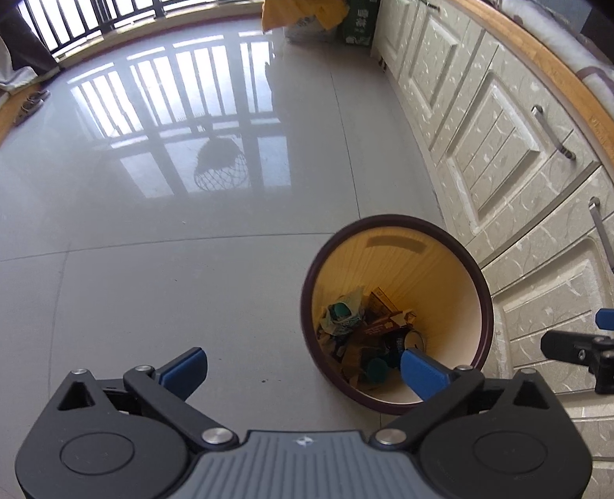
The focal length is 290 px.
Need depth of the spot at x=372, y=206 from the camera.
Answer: About 0.70 meters.
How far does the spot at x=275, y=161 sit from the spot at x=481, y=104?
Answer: About 0.52 meters.
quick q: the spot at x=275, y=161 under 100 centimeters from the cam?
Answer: Yes.
